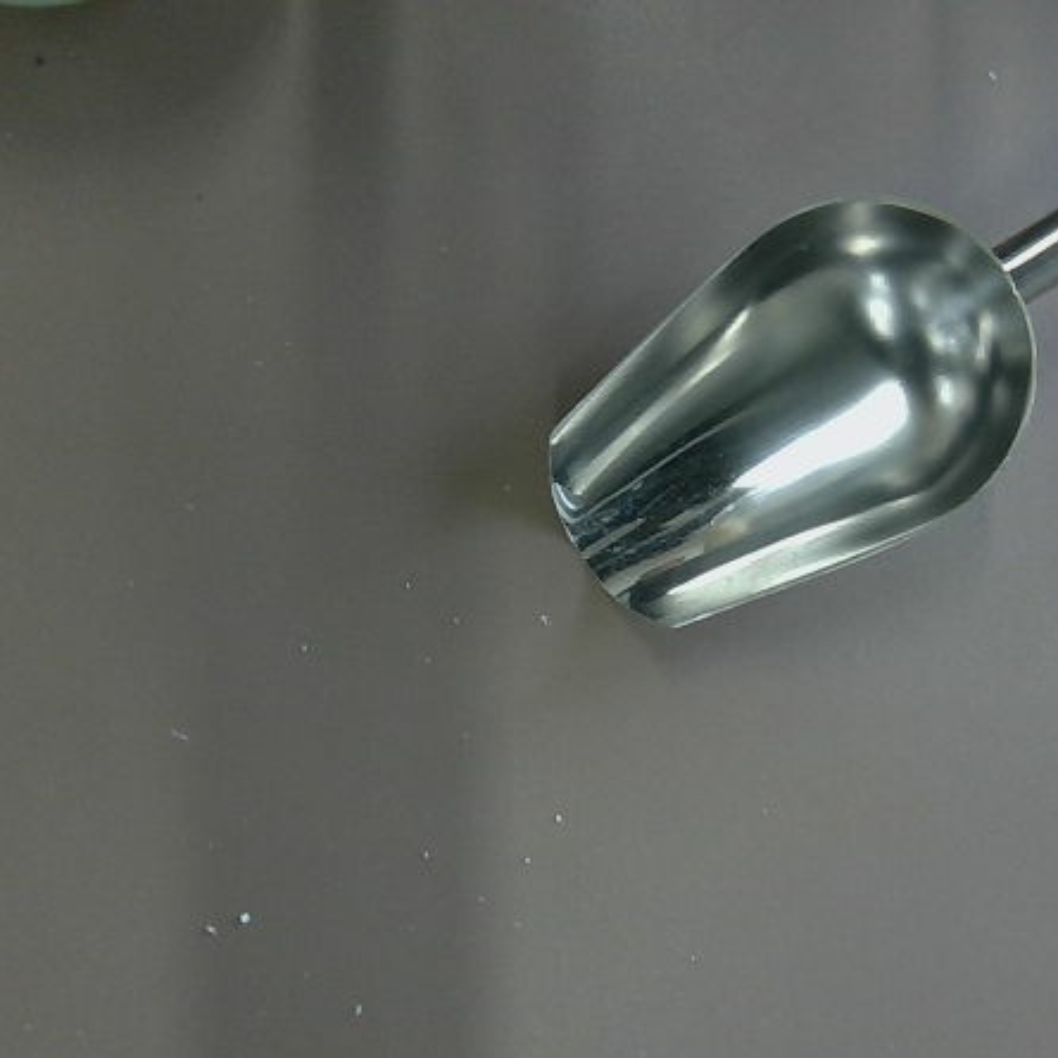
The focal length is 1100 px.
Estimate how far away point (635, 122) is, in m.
0.35
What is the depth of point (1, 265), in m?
0.34
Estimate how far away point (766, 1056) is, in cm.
35.1
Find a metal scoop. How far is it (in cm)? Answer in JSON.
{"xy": [804, 476], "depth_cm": 32.5}
